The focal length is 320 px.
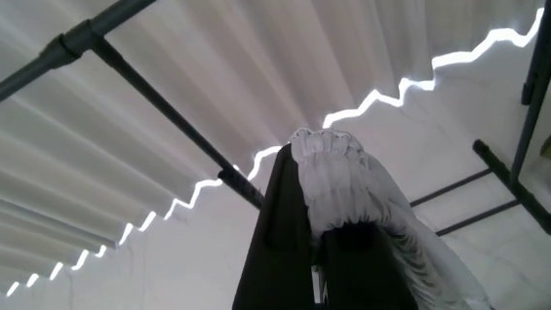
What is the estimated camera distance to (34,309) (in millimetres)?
1848

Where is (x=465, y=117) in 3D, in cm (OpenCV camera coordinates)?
(80.3, -15.8, 132.1)

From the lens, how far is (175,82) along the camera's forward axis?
1235 mm

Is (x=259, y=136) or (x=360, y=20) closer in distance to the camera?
(x=360, y=20)

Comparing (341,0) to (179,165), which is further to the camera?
(179,165)

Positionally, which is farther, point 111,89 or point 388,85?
point 388,85

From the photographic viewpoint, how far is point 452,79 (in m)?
1.441

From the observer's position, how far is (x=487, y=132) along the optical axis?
4.099 feet

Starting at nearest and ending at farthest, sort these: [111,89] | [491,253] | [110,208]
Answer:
[491,253]
[111,89]
[110,208]

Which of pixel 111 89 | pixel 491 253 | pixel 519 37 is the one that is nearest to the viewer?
pixel 491 253

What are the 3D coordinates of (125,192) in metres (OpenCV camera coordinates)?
(-0.756, 0.190, 1.595)

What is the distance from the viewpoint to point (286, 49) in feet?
4.087

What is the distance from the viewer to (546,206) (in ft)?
3.387

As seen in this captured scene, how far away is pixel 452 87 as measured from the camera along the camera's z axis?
1.423 meters

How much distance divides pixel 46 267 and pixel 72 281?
205mm

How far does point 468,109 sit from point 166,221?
159.0 centimetres

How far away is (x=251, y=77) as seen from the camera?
1.302m

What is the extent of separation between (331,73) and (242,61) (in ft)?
1.297

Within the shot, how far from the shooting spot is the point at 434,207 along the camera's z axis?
1186 mm

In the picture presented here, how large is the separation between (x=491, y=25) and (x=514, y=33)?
0.109 m

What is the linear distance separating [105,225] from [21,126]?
72.3 centimetres

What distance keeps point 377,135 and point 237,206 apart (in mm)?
762

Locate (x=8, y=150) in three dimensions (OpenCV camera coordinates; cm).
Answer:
(-108.6, -1.8, 128.4)
